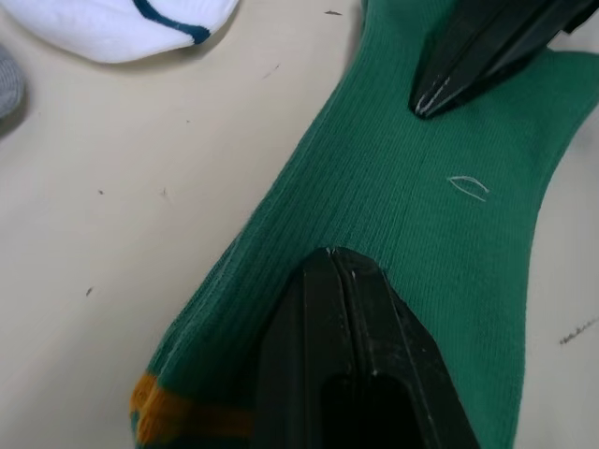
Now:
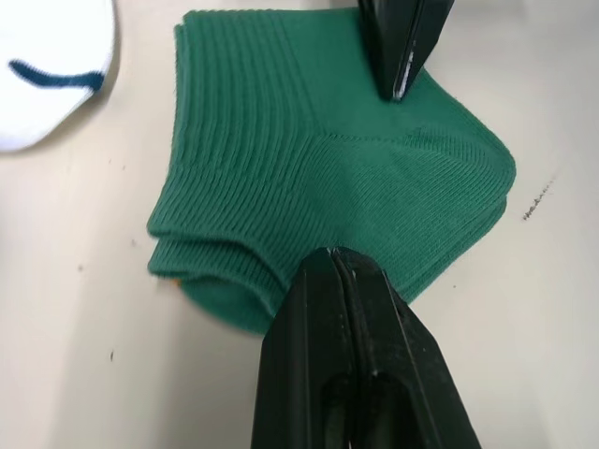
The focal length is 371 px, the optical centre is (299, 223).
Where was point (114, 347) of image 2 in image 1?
[95, 285]
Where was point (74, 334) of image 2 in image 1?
[65, 254]
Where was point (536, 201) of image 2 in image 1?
[578, 330]
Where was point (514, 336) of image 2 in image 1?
out of view
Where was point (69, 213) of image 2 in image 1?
[118, 138]
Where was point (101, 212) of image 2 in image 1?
[149, 151]
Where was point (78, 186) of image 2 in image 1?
[138, 118]
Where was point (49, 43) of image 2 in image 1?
out of view
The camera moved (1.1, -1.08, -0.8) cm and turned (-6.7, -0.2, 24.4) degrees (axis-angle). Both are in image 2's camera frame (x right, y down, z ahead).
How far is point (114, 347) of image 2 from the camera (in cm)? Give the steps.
Same point in image 1: (95, 285)
Lens distortion: small
With the camera's turn undone = (95, 285) rotated by (6.7, 0.2, -24.4) degrees = (135, 318)
Shift in y = 318 - 347 = -29 px
Pixels from centre = 318 - 223 = 95 px
Depth = (focal length * move down - pixels from centre * move ahead) / shift = (371 * (-1.08) - 95 * (-0.8)) / (-29) = (-400.68 - (-76)) / (-29) = -324.68 / (-29) = 11.2 cm
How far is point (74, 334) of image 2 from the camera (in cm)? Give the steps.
Same point in image 1: (65, 254)
Lens distortion: small
With the camera's turn undone = (65, 254) rotated by (6.7, 0.2, -24.4) degrees = (95, 304)
Shift in y = 304 - 334 = -30 px
Pixels from centre = 304 - 223 = 81 px
Depth = (focal length * move down - pixels from centre * move ahead) / shift = (371 * (-1.08) - 81 * (-0.8)) / (-30) = (-400.68 - (-64.8)) / (-30) = -335.88 / (-30) = 11.2 cm
